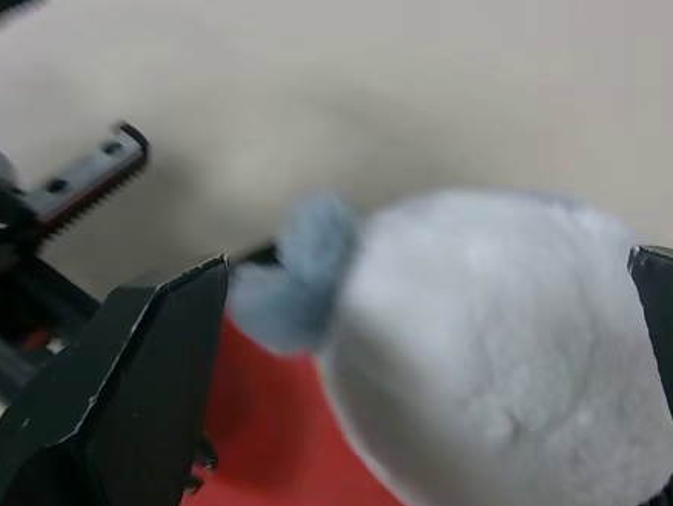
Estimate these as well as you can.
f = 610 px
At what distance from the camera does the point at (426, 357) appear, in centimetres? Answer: The depth is 10.2 centimetres.
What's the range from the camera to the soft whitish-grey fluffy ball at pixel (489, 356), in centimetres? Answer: The depth is 10.6 centimetres.
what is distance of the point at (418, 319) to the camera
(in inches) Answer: 4.0 inches, roughly.
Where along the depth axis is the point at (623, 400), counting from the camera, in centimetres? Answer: The camera is 11.0 centimetres from the point at (623, 400).
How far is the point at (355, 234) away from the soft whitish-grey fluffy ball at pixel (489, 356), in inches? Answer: 1.2 inches
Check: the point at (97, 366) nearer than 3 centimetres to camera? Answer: No
